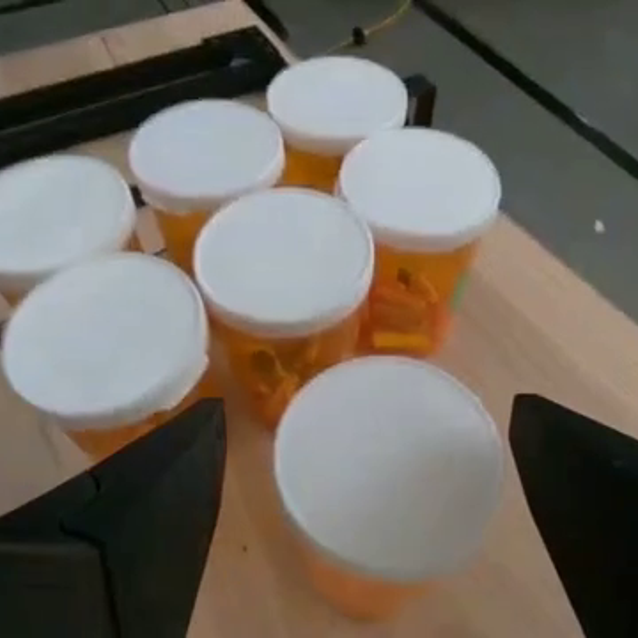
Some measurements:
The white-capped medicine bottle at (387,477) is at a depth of 0.109 meters.
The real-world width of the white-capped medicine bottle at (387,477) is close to 0.045 meters.
